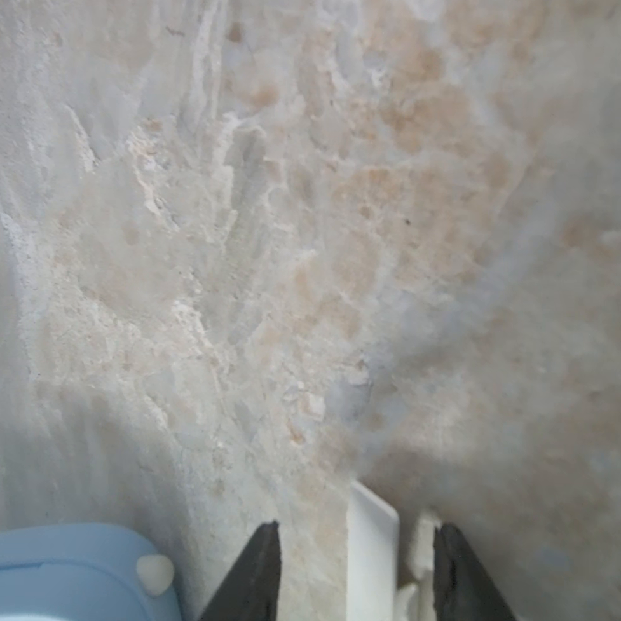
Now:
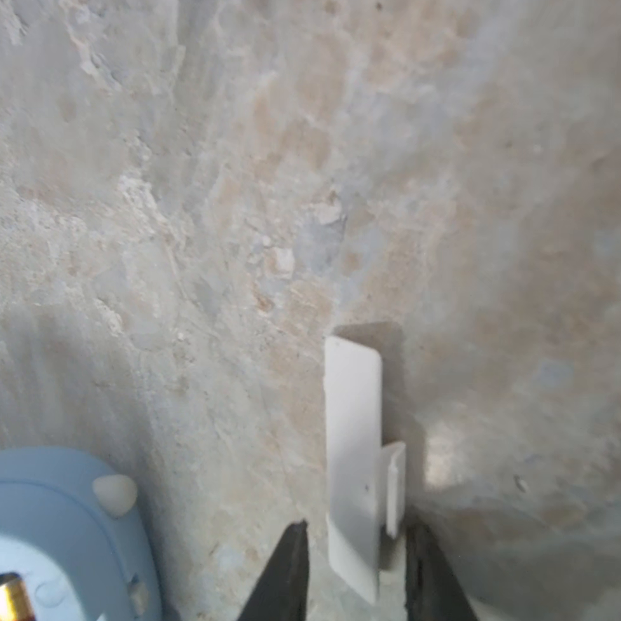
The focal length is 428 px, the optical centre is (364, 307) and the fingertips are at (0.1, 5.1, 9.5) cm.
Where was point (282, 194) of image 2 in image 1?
[317, 350]
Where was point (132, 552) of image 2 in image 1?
out of view
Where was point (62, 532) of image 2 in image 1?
[108, 613]
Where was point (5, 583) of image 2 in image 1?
out of view
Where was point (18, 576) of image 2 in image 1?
out of view
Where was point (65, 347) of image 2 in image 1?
[115, 428]
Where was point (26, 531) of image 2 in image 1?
[78, 613]
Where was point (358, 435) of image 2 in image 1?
[376, 575]
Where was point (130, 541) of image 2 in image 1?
[165, 618]
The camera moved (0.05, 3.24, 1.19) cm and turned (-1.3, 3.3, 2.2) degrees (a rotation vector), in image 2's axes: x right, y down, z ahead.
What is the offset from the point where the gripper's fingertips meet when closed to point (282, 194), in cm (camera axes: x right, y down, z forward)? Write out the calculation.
Match in image 1: (317, 350)
Lens distortion: small
Without the rotation = (317, 350) rotated by (1.3, -3.3, -2.2) degrees = (294, 343)
Parallax in y = 343 − 194 = 149 px
Pixels from centre = 343 − 307 = 36 px
Depth = (focal length × move down − pixels from centre × move ahead) / parallax = (428 × 3.24 − 36 × 1.19) / 149 = (1386.72 − 42.84) / 149 = 1343.88 / 149 = 9.0 cm
Right of the camera ≈ -1.7 cm
Down from the camera ≈ -2.2 cm
From the fingertips = (right, down, depth) − fingertips = (-1.7, -2.2, 9.0) − (0.1, 5.1, 9.5) = (-1.8, -7.3, -0.5) cm
Between the fingers? no
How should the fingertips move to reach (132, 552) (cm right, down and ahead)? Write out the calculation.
Match in image 1: out of view, so can't triangulate
Estimated depth ≈ 13.5 cm
Right of the camera ≈ -7.3 cm
Down from the camera ≈ 7.2 cm
From the fingertips = (right, down, depth) − fingertips = (-7.3, 7.2, 13.5) − (0.1, 5.1, 9.5) = (-7.4, 2.1, 4.0) cm
Between the fingers? no
